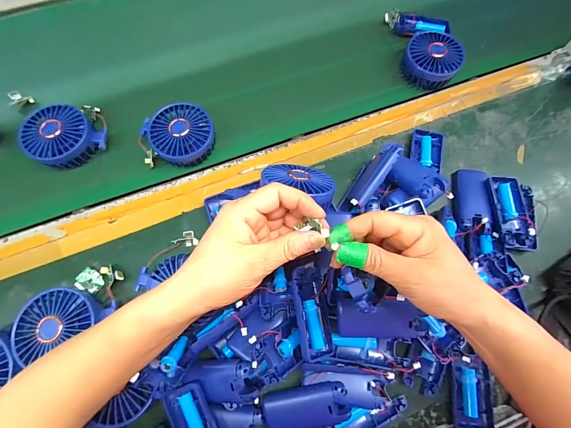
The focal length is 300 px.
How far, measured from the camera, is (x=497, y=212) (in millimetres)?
395

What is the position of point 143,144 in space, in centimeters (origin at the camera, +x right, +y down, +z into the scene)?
(-19.5, -9.5, 41.8)

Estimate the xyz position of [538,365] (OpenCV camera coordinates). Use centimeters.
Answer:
(18.6, 11.2, 22.5)

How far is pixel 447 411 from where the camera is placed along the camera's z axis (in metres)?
0.358

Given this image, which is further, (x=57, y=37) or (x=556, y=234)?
(x=57, y=37)

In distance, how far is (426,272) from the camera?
0.225 meters

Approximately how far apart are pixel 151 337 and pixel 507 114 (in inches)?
22.00

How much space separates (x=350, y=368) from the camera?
330 millimetres

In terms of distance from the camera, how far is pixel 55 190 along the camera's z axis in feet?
1.406

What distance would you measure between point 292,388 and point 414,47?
505 mm

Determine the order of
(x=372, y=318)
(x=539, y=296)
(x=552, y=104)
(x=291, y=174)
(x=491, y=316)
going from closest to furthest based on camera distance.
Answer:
(x=491, y=316)
(x=372, y=318)
(x=291, y=174)
(x=539, y=296)
(x=552, y=104)

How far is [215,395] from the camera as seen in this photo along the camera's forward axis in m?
0.328

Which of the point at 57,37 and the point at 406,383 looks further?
the point at 57,37

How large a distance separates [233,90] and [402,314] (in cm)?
40.4

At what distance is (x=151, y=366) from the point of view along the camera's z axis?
316 millimetres

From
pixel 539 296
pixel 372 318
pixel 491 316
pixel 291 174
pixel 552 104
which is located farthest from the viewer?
pixel 552 104

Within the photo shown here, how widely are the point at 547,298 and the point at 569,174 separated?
0.195 meters

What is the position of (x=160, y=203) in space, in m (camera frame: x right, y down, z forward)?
(-0.171, -0.015, 0.415)

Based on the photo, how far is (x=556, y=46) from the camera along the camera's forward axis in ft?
1.647

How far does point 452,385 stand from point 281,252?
28.8cm

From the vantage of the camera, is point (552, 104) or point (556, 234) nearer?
point (556, 234)

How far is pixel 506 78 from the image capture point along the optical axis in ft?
1.567

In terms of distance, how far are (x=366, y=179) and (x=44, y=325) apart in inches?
15.85
